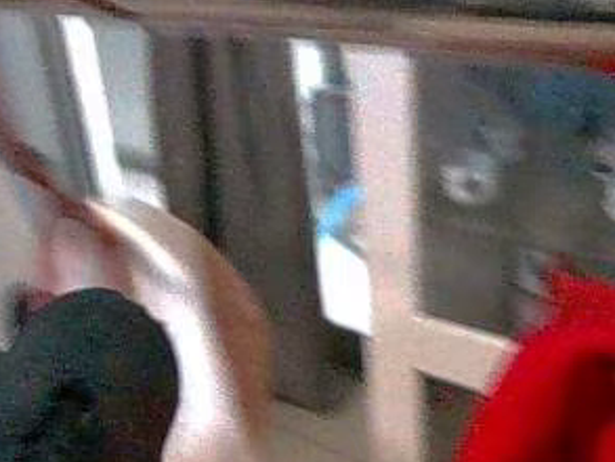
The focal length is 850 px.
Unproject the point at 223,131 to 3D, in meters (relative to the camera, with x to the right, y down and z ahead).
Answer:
(-0.113, -0.137, 1.205)

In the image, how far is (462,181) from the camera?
2.662 feet

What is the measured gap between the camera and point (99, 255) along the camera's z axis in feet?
0.83

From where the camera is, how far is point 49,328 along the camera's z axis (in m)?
0.09

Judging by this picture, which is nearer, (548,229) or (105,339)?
(105,339)

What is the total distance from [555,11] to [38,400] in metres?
0.09

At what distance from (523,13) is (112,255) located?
0.532 ft

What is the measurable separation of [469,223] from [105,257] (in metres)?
0.63

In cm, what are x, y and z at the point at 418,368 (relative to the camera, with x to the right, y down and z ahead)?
(11.2, 13.8, 84.1)

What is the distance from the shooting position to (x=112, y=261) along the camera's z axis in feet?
0.84

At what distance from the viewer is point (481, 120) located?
2.723 ft

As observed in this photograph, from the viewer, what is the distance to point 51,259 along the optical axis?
9.95 inches

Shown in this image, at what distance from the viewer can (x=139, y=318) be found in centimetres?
10.2

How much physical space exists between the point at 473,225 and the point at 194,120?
0.53 meters

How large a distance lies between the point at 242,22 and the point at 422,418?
0.75 m

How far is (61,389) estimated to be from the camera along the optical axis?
81 mm

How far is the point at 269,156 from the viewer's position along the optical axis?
119.3cm

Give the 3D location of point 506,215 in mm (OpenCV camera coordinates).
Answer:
(205, -16, 858)

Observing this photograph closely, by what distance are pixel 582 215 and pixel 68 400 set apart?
0.81 metres
